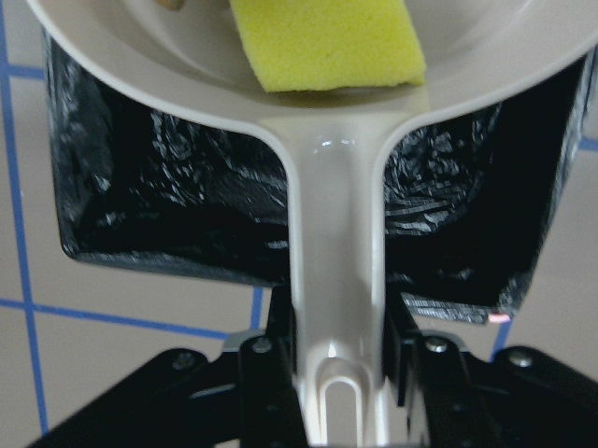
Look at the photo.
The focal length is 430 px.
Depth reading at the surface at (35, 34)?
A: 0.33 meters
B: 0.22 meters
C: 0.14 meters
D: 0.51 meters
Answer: A
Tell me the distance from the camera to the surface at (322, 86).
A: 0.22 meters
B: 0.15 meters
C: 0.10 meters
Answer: B
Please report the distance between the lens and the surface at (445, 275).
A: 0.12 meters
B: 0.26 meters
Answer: B
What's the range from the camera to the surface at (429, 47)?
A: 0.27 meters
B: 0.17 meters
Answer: B
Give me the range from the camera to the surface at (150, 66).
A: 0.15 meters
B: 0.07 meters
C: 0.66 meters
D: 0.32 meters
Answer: A
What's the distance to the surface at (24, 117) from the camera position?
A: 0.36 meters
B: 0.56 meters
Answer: A
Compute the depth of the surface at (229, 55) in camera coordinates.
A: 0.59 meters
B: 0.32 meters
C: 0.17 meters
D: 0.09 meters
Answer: C
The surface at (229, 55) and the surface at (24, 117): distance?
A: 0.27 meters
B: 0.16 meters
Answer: A
